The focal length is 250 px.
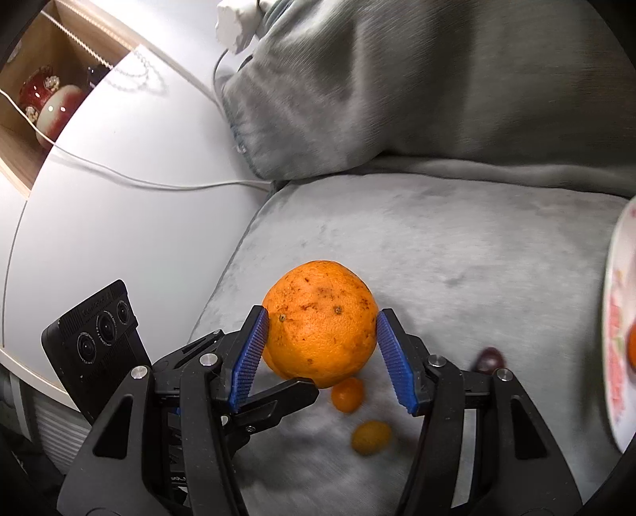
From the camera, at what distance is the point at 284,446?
15.9 centimetres

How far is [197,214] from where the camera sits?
1.150 feet

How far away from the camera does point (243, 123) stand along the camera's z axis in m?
0.297

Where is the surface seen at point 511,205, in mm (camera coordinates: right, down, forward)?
(150, -36, 145)

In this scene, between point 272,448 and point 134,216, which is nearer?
point 272,448

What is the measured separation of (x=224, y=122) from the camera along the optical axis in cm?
34.5

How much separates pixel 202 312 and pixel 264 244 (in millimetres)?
168

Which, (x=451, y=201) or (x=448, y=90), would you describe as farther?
(x=451, y=201)

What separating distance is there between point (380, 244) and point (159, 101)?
1.239 ft

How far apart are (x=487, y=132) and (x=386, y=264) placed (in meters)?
0.143

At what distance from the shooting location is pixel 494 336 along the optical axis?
117mm

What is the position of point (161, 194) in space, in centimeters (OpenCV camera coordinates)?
(-23.8, -8.4, 30.5)

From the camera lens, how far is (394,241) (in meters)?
0.205

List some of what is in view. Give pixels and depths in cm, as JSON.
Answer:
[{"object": "small orange mandarin", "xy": [348, 393], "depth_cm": 14.7}, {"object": "dark plum-coloured fruit", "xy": [490, 359], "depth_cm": 10.3}, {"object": "small yellowish-brown round fruit", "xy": [370, 436], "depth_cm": 11.8}]

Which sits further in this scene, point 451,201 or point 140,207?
point 140,207

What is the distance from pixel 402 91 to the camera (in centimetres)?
14.9

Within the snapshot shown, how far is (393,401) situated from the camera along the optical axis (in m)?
0.138

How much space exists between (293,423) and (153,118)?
426mm
